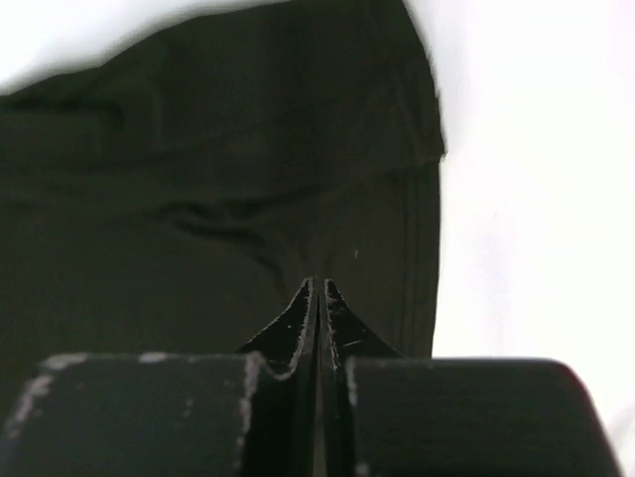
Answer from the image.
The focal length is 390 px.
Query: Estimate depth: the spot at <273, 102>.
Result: 0.181 m
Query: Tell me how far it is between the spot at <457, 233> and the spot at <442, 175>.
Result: 0.032 m
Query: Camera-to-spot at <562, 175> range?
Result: 0.194 m
